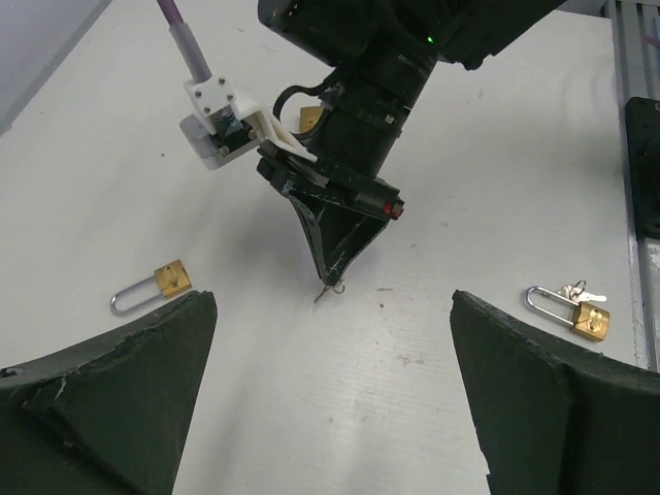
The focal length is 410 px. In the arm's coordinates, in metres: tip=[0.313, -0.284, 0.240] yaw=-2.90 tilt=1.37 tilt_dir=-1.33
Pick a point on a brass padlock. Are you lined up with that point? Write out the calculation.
Brass padlock: pixel (590, 322)
Where the gripper would land if lowered vertically: (333, 395)
Error right in the image: about 0.233 m
Error up in the image: about 0.062 m
Image right, in the arm's axes = (cos(yaw), sin(yaw)) = (cos(-2.90), sin(-2.90)) = (-0.971, -0.239)
Image up, in the arm's axes = (-sin(yaw), cos(yaw)) = (0.239, -0.971)
Move = error right * image right + error up * image up = 0.233 * (-0.971, -0.239) + 0.062 * (0.239, -0.971) = (-0.211, -0.116) m
Target = tip + move = (0.313, -0.284) + (-0.211, -0.116) = (0.102, -0.400) m
Length of the move = sqrt((-0.211)^2 + (-0.116)^2) = 0.241 m
Lined up (within 0.02 m)? 0.241 >= 0.02, so no
